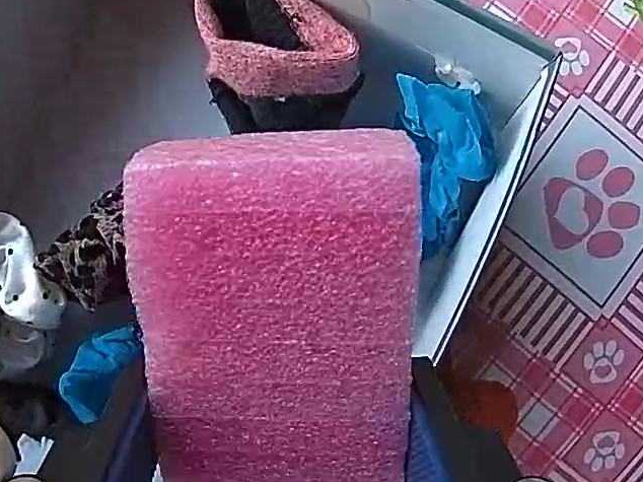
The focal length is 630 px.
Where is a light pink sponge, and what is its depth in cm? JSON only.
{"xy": [271, 249], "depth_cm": 9.8}
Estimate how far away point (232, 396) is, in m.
0.105
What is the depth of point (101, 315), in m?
0.245
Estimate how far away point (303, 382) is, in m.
0.103
